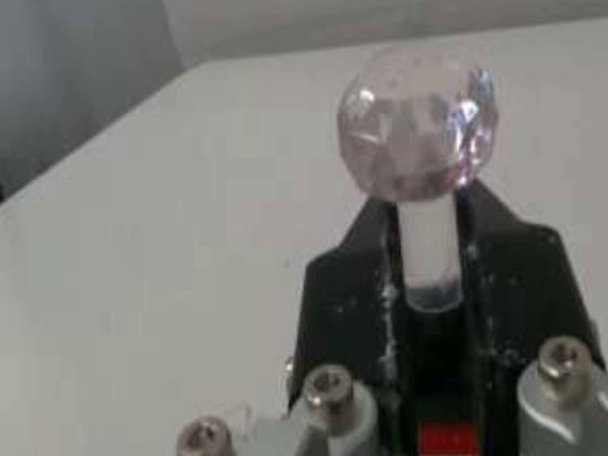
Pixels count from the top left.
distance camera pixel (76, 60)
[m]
Roughly 0.780 metres from the viewpoint.

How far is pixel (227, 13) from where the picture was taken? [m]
I'd estimate 0.608 metres.

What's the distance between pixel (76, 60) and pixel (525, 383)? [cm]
Looks like 76.8 centimetres.

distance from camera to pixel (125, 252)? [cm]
Close to 38.4 centimetres.

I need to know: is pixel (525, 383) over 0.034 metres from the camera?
Yes

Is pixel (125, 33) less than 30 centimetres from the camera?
No

